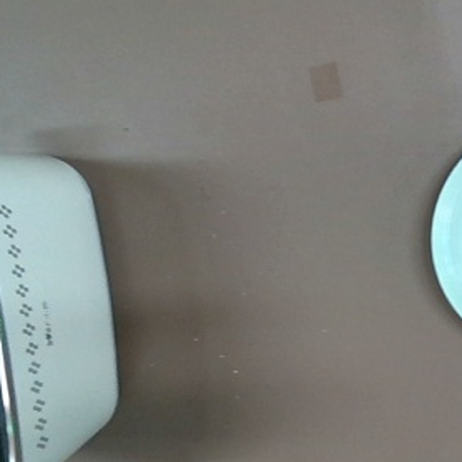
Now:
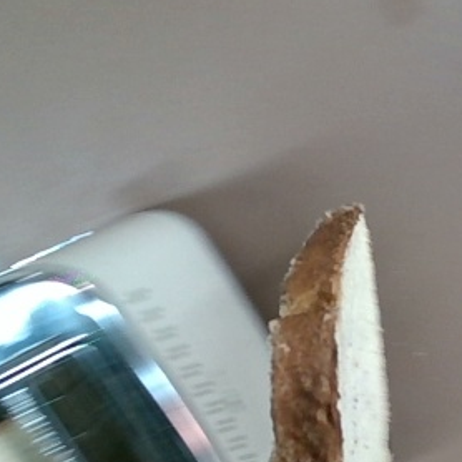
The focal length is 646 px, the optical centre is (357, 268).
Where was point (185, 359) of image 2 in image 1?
[21, 281]
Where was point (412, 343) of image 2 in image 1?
[233, 359]
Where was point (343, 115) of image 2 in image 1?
[249, 150]
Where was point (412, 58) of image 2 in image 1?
[321, 129]
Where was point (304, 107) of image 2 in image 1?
[221, 130]
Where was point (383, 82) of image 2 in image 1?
[290, 137]
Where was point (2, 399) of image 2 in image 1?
out of view
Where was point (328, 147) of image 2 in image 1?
[227, 169]
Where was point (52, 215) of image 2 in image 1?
out of view
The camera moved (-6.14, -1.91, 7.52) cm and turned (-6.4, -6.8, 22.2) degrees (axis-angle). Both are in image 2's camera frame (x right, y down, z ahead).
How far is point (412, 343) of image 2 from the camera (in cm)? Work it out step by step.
Match in image 1: (233, 359)
Lens distortion: small
With the camera's turn undone = (233, 359) rotated by (6.4, 6.8, -22.2) degrees = (339, 312)
Shift in x = 339 - 412 = -73 px
Pixels from centre = 339 - 357 = -18 px
Depth = (focal length * move right - pixels from centre * move ahead) / shift = (646 * (-6.14) - (-18) * 7.52) / (-73) = (-3966.44 - (-135.36)) / (-73) = -3831.08 / (-73) = 52.5 cm
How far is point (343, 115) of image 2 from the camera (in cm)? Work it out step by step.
Match in image 1: (249, 150)
Lens distortion: small
With the camera's turn undone = (249, 150) rotated by (6.4, 6.8, -22.2) degrees = (273, 114)
Shift in x = 273 - 343 = -70 px
Pixels from centre = 273 - 357 = -84 px
Depth = (focal length * move right - pixels from centre * move ahead) / shift = (646 * (-6.14) - (-84) * 7.52) / (-70) = (-3966.44 - (-631.68)) / (-70) = -3334.76 / (-70) = 47.6 cm
